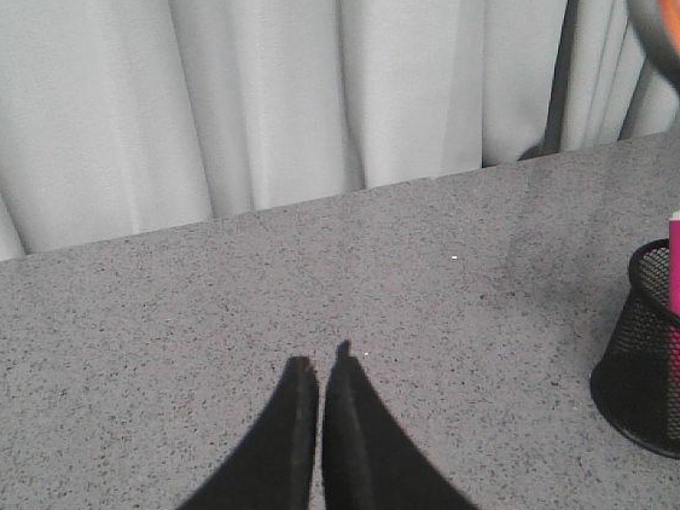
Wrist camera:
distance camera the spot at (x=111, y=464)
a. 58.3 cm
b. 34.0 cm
b.
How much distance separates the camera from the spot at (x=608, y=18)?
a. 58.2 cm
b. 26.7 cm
a.
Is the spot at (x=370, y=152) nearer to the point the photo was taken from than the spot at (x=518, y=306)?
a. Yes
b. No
b.
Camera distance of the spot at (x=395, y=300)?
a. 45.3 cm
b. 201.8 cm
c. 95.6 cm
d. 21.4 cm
a.
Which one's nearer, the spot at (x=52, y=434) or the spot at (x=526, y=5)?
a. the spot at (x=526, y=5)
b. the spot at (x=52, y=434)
b.
